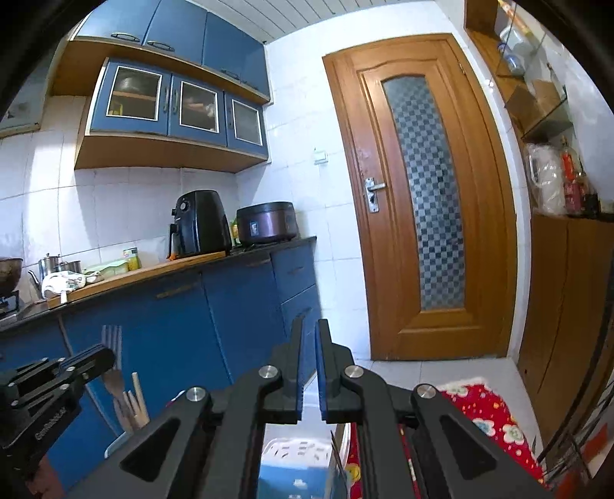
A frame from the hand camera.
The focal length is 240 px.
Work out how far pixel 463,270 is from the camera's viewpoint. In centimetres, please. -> Roughly 100.4 centimetres
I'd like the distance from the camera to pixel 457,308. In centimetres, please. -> Roughly 104.8 centimetres
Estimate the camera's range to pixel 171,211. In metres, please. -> Roughly 1.067 metres
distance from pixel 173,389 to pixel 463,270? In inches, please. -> Roughly 51.6 inches
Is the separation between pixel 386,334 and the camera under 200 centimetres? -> Yes
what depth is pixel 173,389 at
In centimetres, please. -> Roughly 53.6 centimetres
